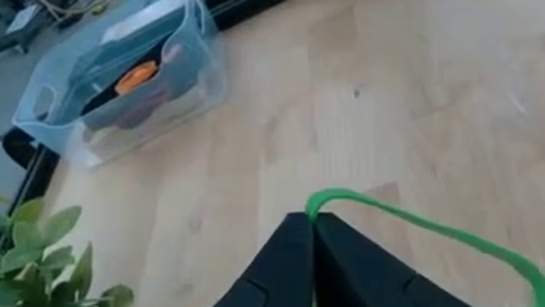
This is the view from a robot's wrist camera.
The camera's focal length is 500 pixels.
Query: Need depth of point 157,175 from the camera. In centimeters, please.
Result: 42.4
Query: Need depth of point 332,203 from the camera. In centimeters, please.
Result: 31.1
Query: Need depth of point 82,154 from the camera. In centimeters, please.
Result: 47.5
